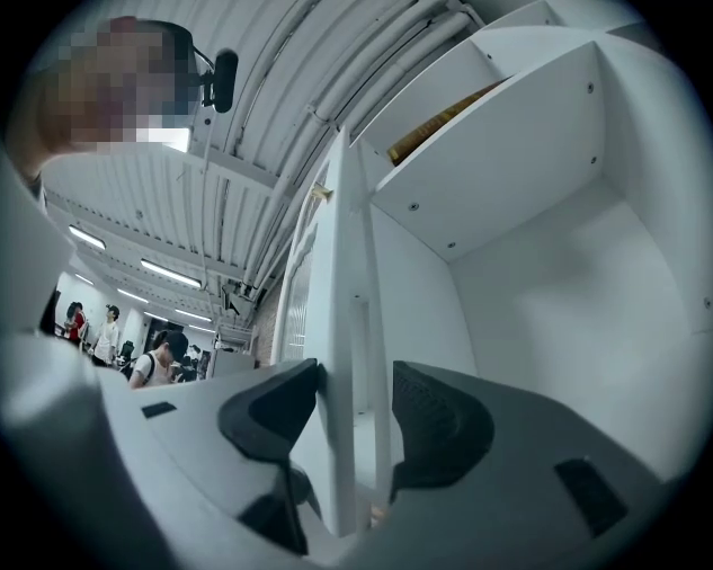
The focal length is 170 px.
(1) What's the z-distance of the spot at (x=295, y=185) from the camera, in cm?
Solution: It's roughly 138.3 cm from the lens.
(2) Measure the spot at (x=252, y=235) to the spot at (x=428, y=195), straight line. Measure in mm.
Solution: About 2368 mm.
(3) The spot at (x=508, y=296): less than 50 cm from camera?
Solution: yes
